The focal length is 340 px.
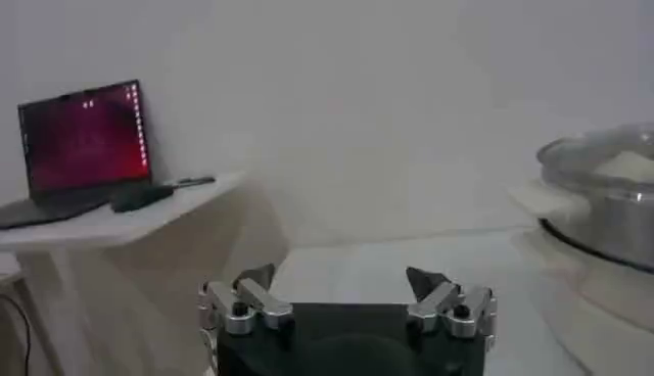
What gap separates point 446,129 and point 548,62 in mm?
206

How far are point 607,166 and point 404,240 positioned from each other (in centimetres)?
40.1

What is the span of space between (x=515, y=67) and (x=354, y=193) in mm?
401

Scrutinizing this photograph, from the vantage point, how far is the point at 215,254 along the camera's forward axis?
0.915m

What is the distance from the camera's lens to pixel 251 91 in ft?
2.537

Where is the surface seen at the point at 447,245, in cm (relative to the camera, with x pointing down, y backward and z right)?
(11.6, -68.3, 24.8)

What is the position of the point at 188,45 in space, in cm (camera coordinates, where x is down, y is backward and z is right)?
(-33.5, -78.6, -31.9)

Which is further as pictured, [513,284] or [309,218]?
[309,218]

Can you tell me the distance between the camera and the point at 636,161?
39.1cm

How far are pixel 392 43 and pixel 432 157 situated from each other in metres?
0.245

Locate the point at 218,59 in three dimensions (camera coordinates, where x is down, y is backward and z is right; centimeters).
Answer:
(-29.7, -77.6, -24.6)

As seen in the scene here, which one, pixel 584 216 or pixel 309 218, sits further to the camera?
pixel 309 218

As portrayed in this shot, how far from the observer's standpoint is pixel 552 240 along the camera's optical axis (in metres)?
0.338

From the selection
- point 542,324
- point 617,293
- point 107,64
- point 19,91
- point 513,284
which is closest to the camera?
point 617,293

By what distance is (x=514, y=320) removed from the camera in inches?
17.59

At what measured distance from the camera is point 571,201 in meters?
0.293

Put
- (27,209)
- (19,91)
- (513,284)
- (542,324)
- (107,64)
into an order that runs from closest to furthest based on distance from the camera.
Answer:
(542,324), (513,284), (27,209), (107,64), (19,91)

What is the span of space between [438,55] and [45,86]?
3.347 feet

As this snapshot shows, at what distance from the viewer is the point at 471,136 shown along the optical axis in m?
0.677

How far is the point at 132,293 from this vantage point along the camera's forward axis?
40.15 inches

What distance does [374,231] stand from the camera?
0.780 m

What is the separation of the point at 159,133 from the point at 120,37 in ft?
0.815

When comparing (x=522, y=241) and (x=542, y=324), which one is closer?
(x=522, y=241)
